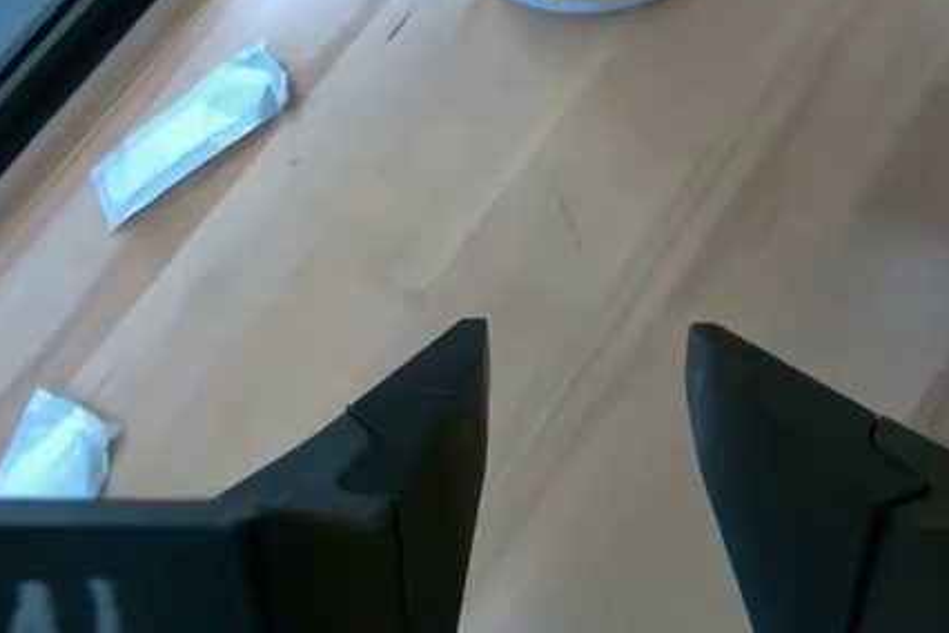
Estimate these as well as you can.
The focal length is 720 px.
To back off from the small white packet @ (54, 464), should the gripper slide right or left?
right

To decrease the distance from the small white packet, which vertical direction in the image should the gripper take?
down

